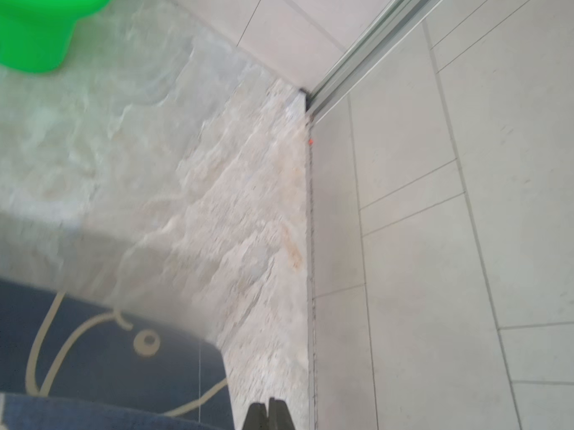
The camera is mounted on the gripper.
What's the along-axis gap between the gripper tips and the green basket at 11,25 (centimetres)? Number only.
17.3
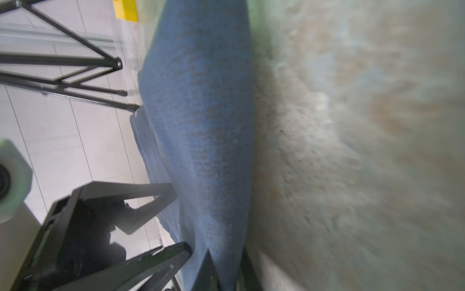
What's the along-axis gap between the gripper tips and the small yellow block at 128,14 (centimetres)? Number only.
20.7
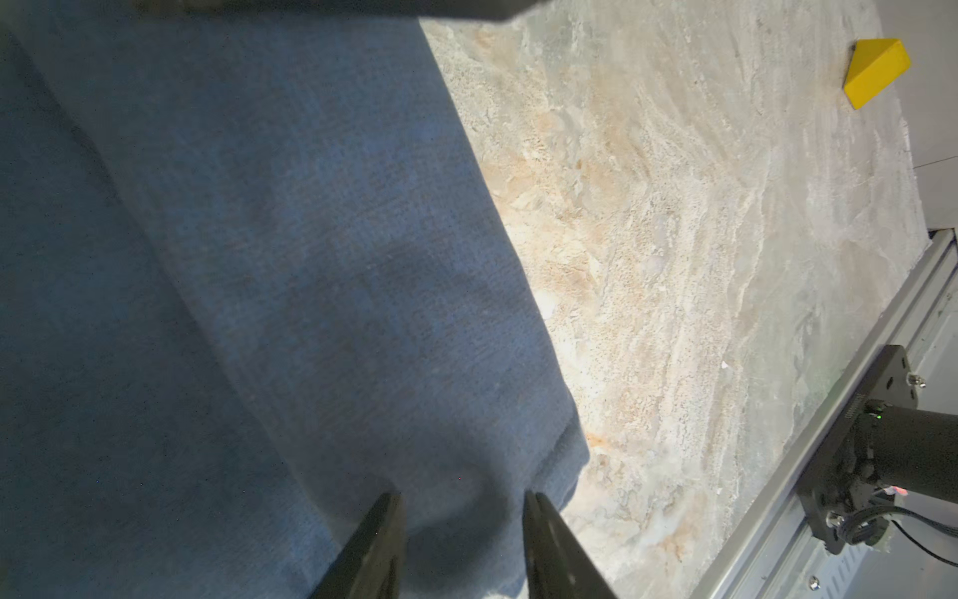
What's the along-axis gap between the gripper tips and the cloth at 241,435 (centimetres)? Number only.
2.1
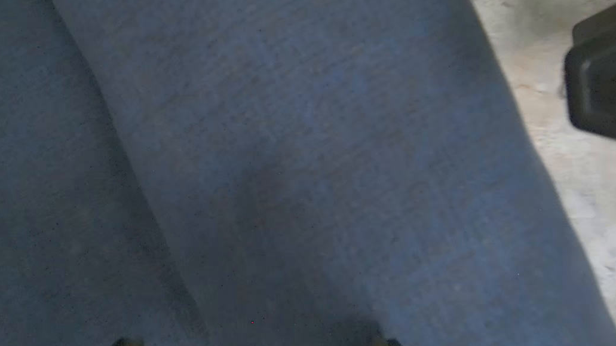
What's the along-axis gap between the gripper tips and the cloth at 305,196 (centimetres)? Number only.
1.7
